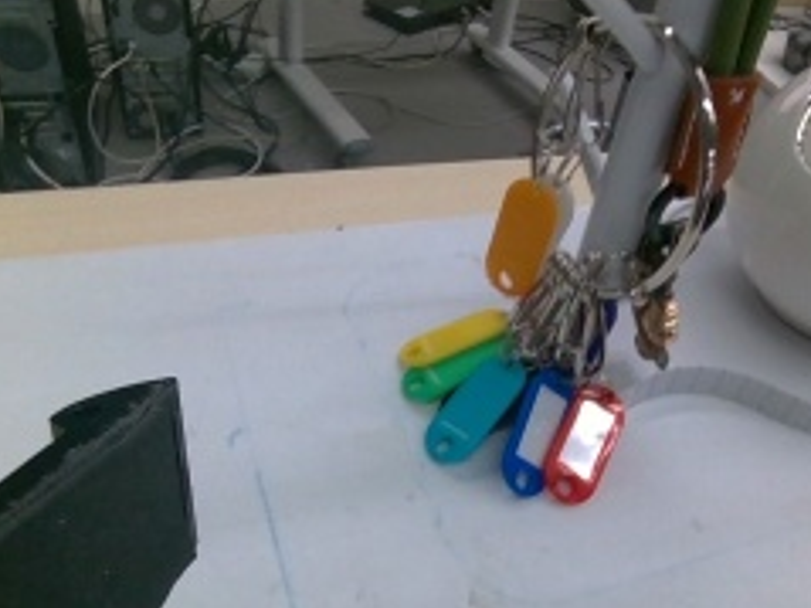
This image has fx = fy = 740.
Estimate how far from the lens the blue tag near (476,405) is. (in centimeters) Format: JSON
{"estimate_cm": 27.3}
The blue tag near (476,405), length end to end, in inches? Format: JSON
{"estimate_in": 1.9}
